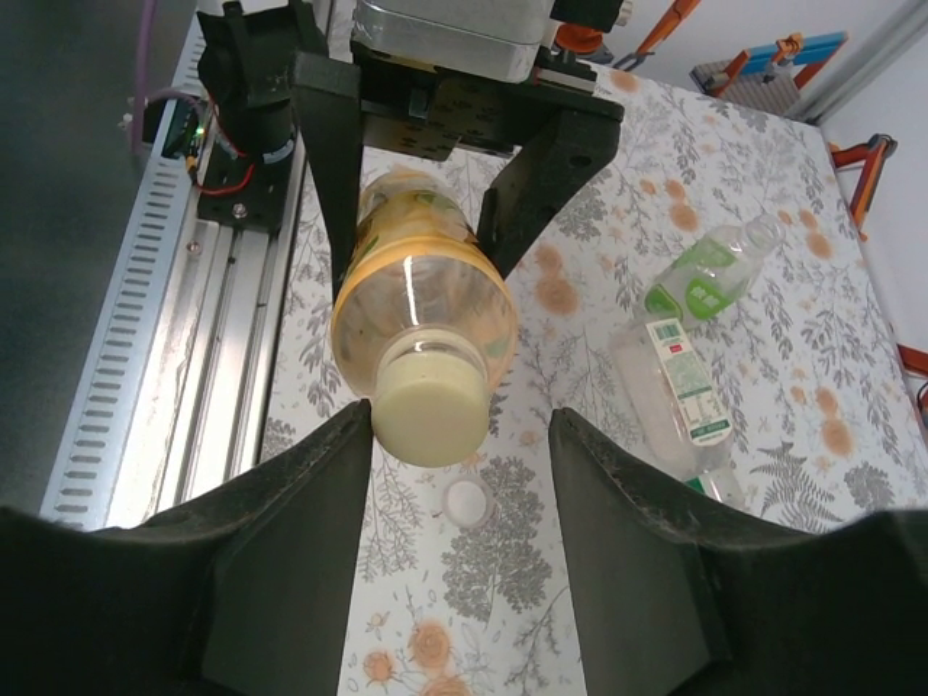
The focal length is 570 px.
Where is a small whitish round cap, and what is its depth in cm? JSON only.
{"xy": [469, 503], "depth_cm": 46.2}
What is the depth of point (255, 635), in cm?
6.8
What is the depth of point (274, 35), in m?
0.413
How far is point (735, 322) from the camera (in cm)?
63.0
